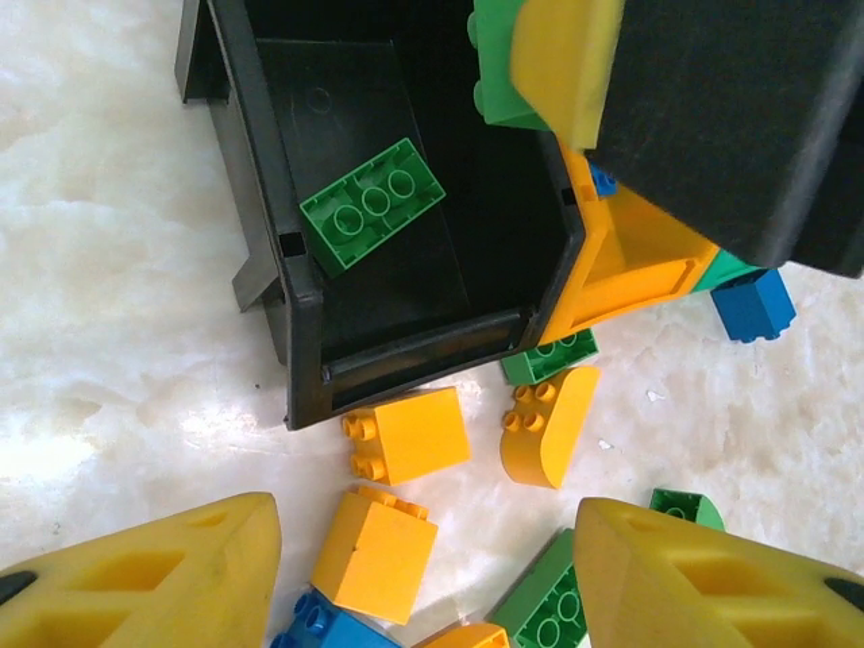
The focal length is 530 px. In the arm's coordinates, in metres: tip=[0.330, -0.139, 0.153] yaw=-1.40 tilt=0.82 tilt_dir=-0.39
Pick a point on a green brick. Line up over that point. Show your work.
Green brick: at (373, 203)
Going straight down, the gripper lands at: (254, 476)
Error right in the image ≈ 0.038 m
Error up in the image ≈ 0.117 m
Image right, in the arm's axes = (cos(yaw), sin(yaw)) = (cos(-1.40), sin(-1.40)) = (0.170, -0.985)
Image up, in the arm's axes = (-sin(yaw), cos(yaw)) = (0.985, 0.170)
Move = error right · image right + error up · image up = 0.038 · (0.170, -0.985) + 0.117 · (0.985, 0.170) = (0.122, -0.018) m
New position = tip + move = (0.330, -0.139) + (0.122, -0.018) = (0.452, -0.157) m
Distance to move = √(0.122² + (-0.018)²) = 0.123 m
Lined up before moving (within 0.02 m)? 0.123 ≥ 0.02, so no
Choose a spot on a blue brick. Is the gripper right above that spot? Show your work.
Blue brick: at (753, 304)
Going straight down, the gripper lands at: (254, 476)
Error right in the image ≈ 0.310 m
Error up in the image ≈ 0.106 m
Image right, in the arm's axes = (cos(yaw), sin(yaw)) = (cos(-1.40), sin(-1.40)) = (0.170, -0.985)
Image up, in the arm's axes = (-sin(yaw), cos(yaw)) = (0.985, 0.170)
Move = error right · image right + error up · image up = 0.310 · (0.170, -0.985) + 0.106 · (0.985, 0.170) = (0.157, -0.287) m
New position = tip + move = (0.330, -0.139) + (0.157, -0.287) = (0.487, -0.426) m
Distance to move = √(0.157² + (-0.287)²) = 0.327 m
Lined up (within 0.02 m)? 0.327 ≥ 0.02, so no
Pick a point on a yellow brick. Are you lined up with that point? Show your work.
Yellow brick: at (375, 550)
Going straight down, the gripper lands at: (254, 476)
Error right in the image ≈ 0.040 m
Error up in the image ≈ -0.026 m
Image right, in the arm's axes = (cos(yaw), sin(yaw)) = (cos(-1.40), sin(-1.40)) = (0.170, -0.985)
Image up, in the arm's axes = (-sin(yaw), cos(yaw)) = (0.985, 0.170)
Move = error right · image right + error up · image up = 0.040 · (0.170, -0.985) + (-0.026) · (0.985, 0.170) = (-0.019, -0.044) m
New position = tip + move = (0.330, -0.139) + (-0.019, -0.044) = (0.311, -0.183) m
Distance to move = √((-0.019)² + (-0.044)²) = 0.048 m
Lined up (within 0.02 m)? 0.048 ≥ 0.02, so no
